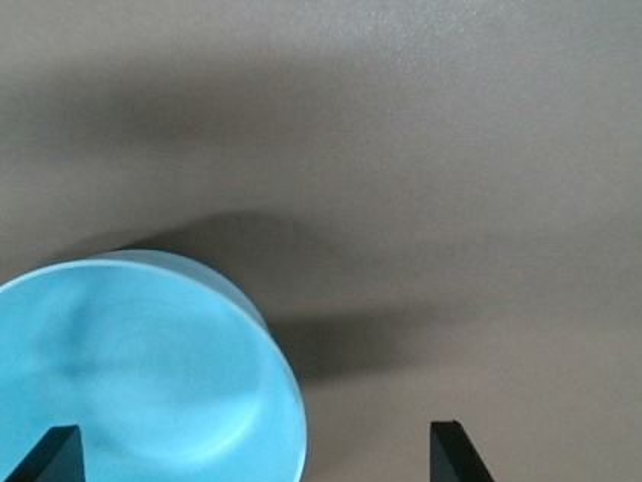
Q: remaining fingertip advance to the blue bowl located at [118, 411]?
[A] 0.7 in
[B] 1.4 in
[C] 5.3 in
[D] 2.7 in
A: D
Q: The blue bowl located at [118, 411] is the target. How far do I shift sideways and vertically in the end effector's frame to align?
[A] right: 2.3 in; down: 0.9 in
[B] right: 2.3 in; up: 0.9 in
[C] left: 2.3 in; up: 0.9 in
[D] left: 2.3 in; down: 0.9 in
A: D
